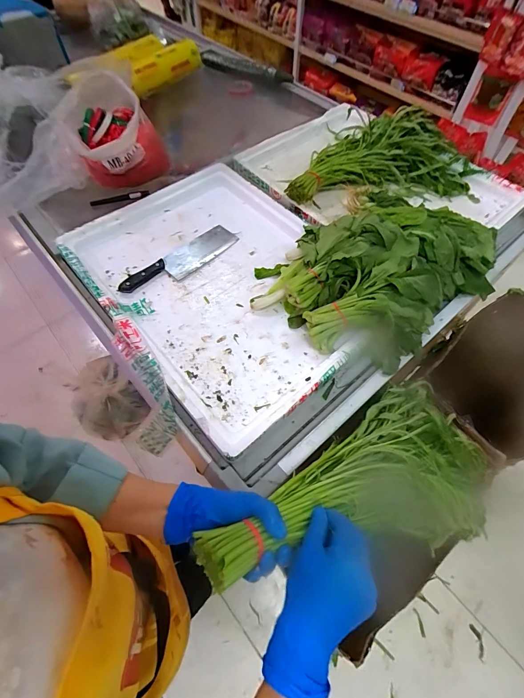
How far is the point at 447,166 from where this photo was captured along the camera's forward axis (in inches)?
33.29

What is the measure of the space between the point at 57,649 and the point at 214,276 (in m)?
0.589

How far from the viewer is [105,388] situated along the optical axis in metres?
1.390

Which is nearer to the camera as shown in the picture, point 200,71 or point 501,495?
point 200,71

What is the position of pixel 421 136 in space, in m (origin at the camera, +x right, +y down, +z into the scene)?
(0.403, -0.538, 0.840)

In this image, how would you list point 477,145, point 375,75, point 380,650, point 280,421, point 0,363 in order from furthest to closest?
point 375,75 → point 477,145 → point 0,363 → point 380,650 → point 280,421

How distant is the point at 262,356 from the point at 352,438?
0.207 m

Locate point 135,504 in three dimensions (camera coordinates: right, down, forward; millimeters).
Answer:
(-136, 167, 355)

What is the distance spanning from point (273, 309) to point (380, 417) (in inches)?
11.01

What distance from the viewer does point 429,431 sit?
0.484 m

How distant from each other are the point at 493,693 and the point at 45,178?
186.8 centimetres

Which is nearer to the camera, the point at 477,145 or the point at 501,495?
the point at 501,495

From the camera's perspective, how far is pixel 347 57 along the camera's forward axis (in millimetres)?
2002

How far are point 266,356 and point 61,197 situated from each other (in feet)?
2.502

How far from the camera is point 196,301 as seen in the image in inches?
25.86

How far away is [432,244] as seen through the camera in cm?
62.5

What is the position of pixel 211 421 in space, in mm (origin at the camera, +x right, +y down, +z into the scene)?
(-80, 114, 525)

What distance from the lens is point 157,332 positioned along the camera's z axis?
61.5cm

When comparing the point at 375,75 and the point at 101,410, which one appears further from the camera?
the point at 375,75

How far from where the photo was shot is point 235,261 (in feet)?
2.332

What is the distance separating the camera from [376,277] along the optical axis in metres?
0.568

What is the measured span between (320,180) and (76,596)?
834 millimetres

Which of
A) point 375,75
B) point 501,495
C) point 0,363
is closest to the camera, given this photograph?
point 501,495
